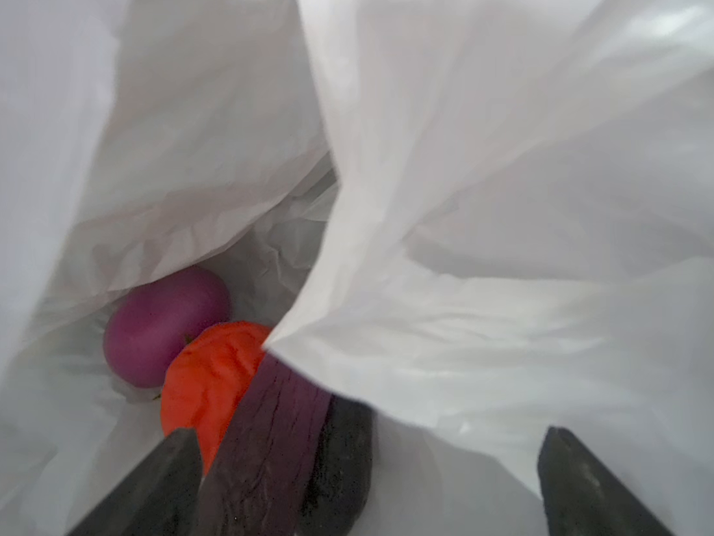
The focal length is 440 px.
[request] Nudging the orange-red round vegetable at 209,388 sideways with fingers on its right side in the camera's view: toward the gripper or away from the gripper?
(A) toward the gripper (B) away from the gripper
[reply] (B)
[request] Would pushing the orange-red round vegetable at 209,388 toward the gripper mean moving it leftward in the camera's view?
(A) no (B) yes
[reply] (A)
